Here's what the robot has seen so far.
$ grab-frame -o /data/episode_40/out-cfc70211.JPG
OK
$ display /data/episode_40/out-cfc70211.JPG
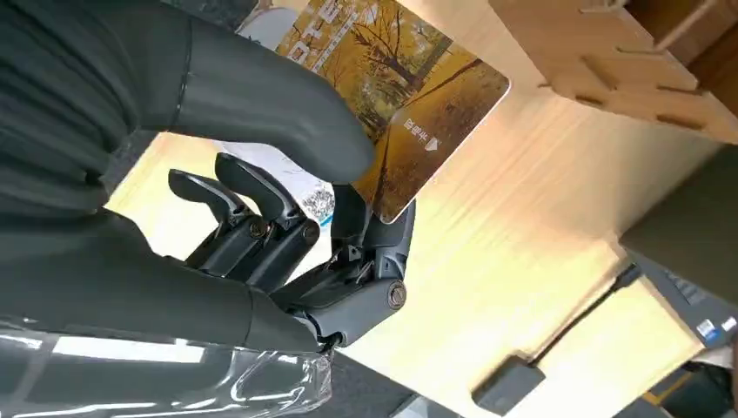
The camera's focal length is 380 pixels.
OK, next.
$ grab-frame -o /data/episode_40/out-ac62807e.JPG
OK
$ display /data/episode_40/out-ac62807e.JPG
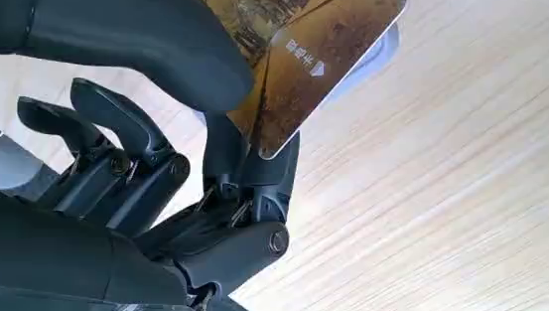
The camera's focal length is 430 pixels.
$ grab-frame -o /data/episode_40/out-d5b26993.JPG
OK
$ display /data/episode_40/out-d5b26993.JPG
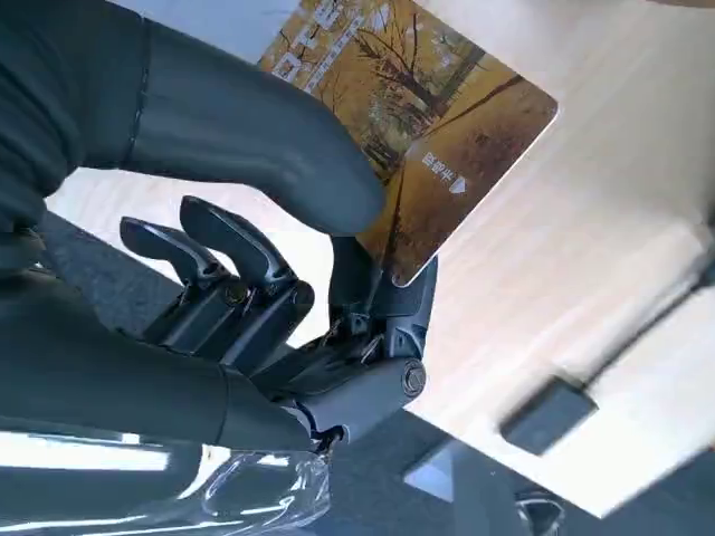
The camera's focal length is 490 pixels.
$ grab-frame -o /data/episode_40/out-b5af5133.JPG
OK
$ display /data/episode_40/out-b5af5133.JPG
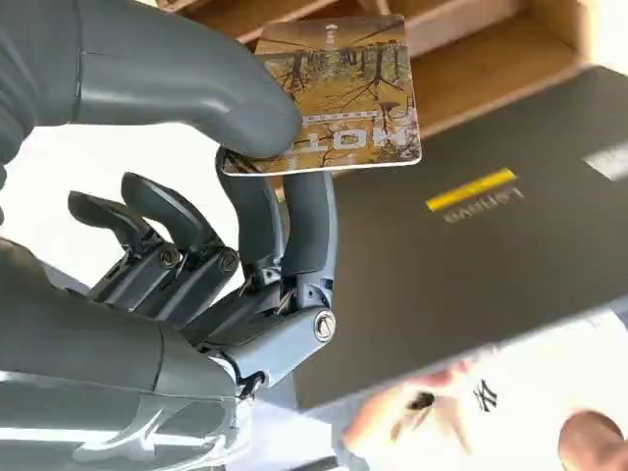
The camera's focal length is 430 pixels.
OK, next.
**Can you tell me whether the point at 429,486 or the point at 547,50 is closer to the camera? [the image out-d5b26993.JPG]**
Going with the point at 547,50.

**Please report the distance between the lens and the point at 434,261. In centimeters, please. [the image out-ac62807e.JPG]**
Depth: 27.0 cm.

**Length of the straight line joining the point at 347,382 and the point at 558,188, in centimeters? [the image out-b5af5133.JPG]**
Just about 21.8 cm.

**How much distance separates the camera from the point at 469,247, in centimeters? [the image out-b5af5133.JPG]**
32.4 cm or so.

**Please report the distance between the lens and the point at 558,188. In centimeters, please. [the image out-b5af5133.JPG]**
That's 33.2 cm.

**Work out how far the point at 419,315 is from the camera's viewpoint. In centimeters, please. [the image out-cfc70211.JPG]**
The depth is 35.3 cm.

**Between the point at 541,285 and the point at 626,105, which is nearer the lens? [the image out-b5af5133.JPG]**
The point at 541,285 sits closer.

